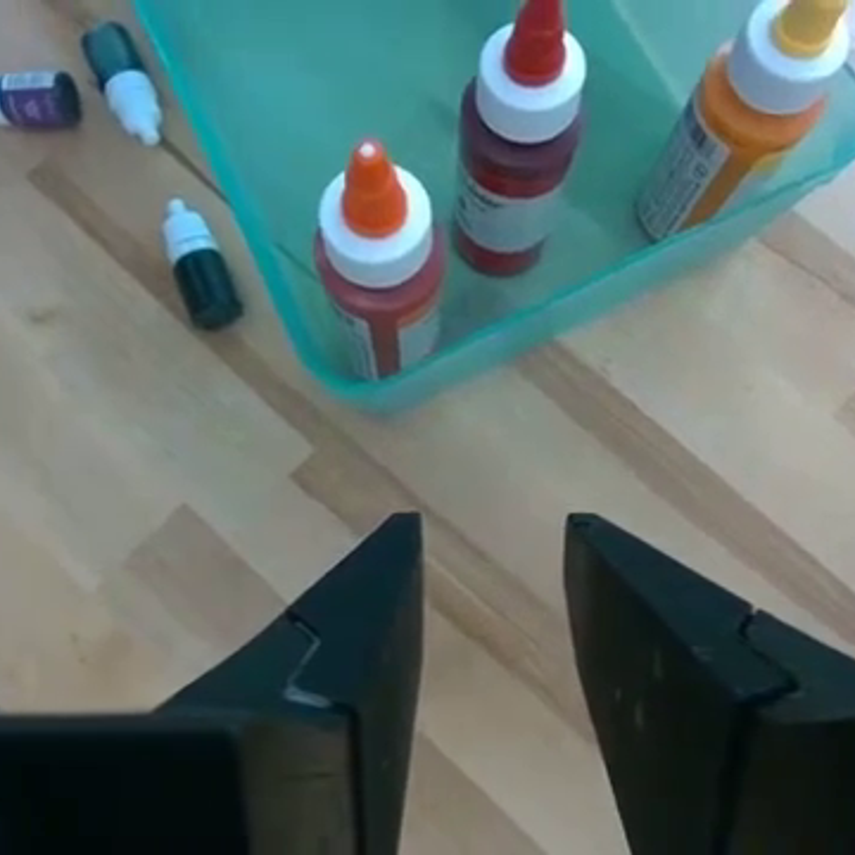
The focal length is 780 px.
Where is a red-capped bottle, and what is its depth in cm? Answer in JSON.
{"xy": [521, 103], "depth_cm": 19.3}
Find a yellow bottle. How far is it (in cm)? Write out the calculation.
Position in the image: (754, 110)
Opposite edges: (697, 90), (794, 145)
Size in the image = √((794 - 697)² + (145 - 90)²) = 112 px
Physical size ≈ 3.2 cm
Depth = focal length · physical size / size in the image = 780 · 3.2 / 112 = 22.3 cm
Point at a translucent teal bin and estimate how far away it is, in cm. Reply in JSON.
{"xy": [305, 74], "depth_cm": 30.2}
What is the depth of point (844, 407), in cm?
27.4
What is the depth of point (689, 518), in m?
0.27
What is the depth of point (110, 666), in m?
0.25
